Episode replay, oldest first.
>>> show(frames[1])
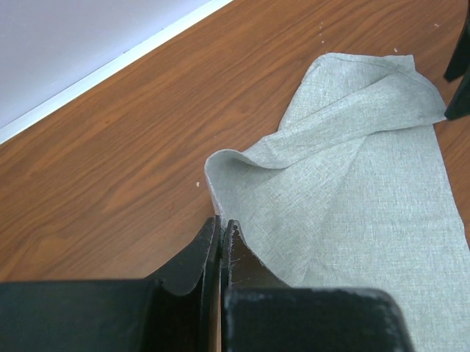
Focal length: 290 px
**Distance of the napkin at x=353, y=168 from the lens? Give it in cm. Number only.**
37.9

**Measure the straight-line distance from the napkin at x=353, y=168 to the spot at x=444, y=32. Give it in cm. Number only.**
27.7

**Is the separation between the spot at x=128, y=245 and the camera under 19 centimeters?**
no

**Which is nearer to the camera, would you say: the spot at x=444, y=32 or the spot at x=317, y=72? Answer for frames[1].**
spot at x=317, y=72

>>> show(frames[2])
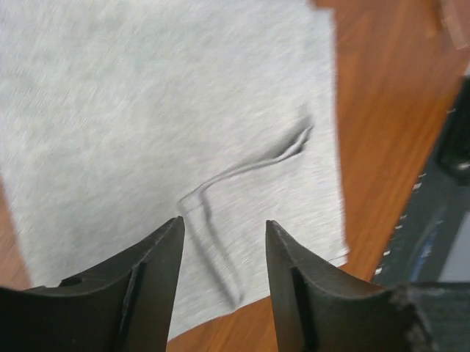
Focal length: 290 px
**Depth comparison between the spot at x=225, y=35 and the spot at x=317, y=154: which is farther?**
spot at x=317, y=154

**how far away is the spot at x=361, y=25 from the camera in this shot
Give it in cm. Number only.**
29.3

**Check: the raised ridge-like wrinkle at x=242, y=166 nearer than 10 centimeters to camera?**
no

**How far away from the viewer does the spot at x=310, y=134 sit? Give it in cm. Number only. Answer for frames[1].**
36.2

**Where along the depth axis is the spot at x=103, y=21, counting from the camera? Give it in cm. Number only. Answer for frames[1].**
35.9

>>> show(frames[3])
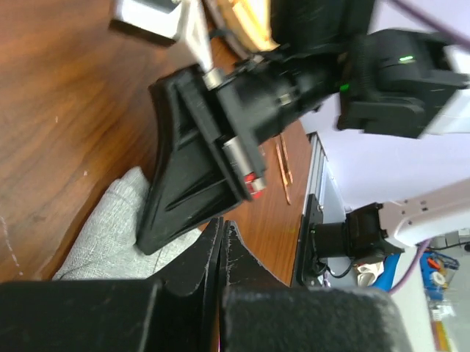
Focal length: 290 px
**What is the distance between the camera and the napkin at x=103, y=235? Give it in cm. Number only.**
18.3

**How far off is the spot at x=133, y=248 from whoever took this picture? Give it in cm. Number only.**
20.8

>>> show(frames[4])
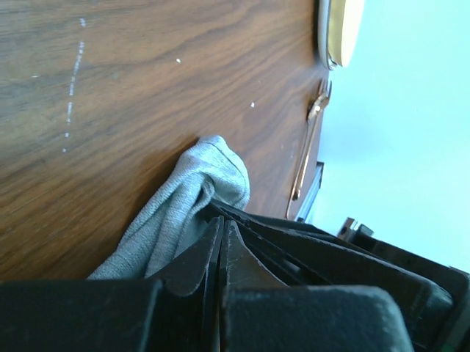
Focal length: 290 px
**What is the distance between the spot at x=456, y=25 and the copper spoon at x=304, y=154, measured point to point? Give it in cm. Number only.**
33.4

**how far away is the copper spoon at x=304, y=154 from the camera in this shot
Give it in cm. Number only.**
47.9

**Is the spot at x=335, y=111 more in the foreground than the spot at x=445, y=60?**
no

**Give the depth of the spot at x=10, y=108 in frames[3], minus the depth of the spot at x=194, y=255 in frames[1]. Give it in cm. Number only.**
6.5

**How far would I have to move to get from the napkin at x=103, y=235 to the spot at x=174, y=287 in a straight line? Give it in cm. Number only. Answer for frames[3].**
13.7

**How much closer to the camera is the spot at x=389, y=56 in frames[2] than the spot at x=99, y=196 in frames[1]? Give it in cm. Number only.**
4.8

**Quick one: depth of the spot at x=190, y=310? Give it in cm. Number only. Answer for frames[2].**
22.7

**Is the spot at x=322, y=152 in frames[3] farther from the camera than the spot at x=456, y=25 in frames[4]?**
yes

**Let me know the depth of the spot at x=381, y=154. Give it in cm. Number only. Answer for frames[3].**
71.3

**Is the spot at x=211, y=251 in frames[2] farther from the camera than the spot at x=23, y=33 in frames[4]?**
yes

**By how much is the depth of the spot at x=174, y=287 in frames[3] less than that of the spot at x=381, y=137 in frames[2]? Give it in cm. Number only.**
24.9

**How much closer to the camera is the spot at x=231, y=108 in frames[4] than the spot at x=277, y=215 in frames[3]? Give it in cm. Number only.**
24.3

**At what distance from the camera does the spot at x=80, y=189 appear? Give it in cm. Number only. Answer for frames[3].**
18.6

